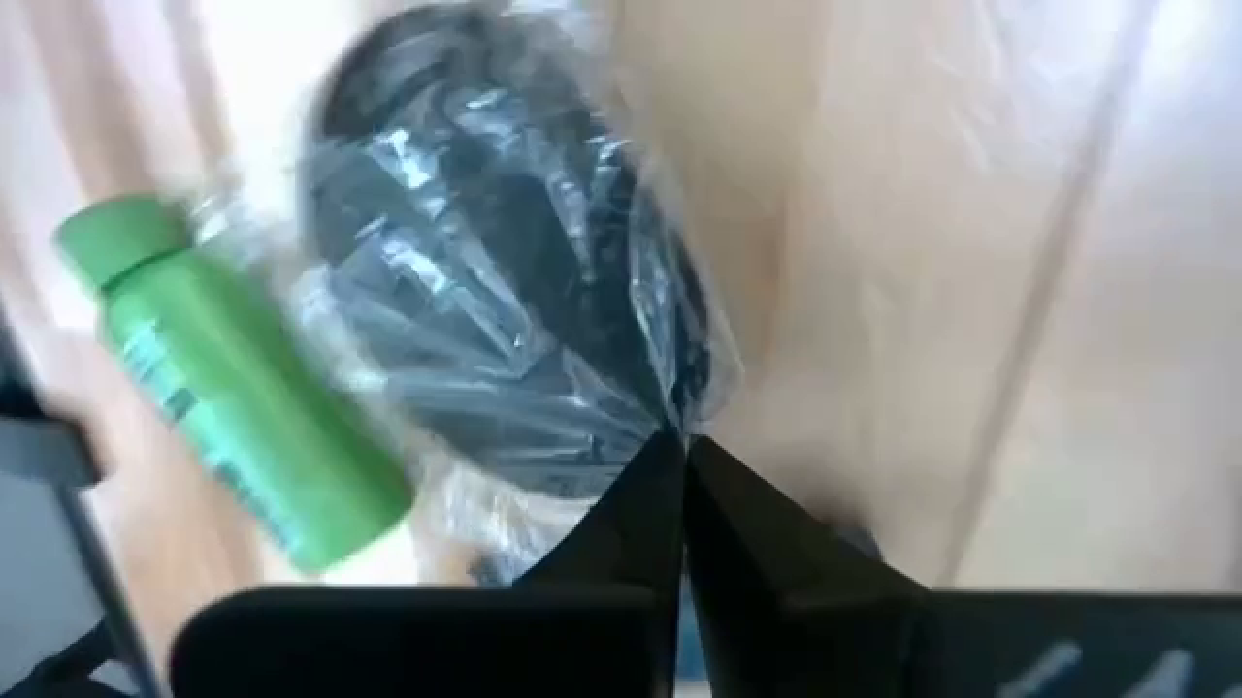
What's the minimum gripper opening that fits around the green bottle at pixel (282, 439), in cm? 3.4 centimeters
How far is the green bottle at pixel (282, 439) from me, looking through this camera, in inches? 5.6 inches
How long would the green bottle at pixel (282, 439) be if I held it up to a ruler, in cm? 9.6 centimeters
